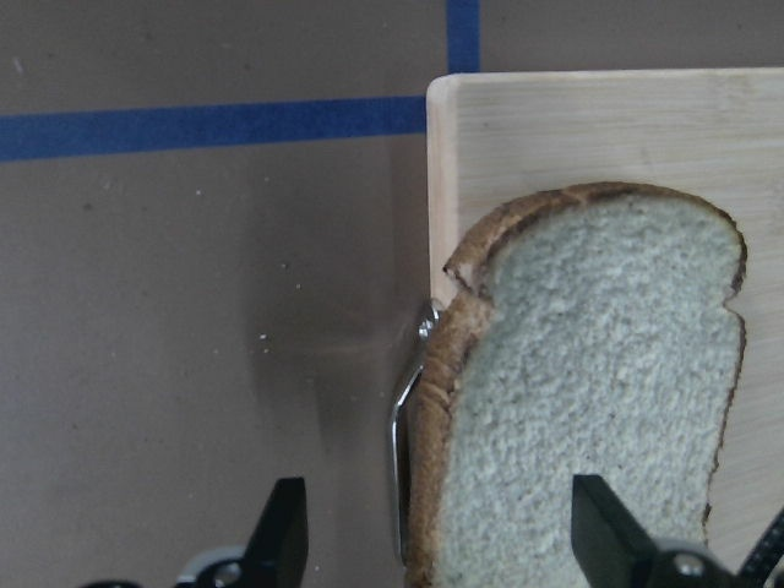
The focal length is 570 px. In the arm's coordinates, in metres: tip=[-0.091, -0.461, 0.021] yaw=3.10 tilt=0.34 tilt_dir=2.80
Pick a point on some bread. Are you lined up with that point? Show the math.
Bread: at (586, 346)
Where the gripper would land: (435, 498)
Offset right in the image ≈ 0.046 m
Offset up in the image ≈ 0.039 m
Image right, in the arm's axes = (cos(yaw), sin(yaw)) = (cos(3.10), sin(3.10)) = (-0.999, 0.042)
Image up, in the arm's axes = (-sin(yaw), cos(yaw)) = (-0.042, -0.999)
Move = offset right × image right + offset up × image up = 0.046 × (-0.999, 0.042) + 0.039 × (-0.042, -0.999) = (-0.048, -0.037) m
Target = tip + move = (-0.091, -0.461) + (-0.048, -0.037) = (-0.139, -0.498) m
Length of the move = √((-0.048)² + (-0.037)²) = 0.061 m
Lined up (within 0.02 m)? 0.061 ≥ 0.02, so no
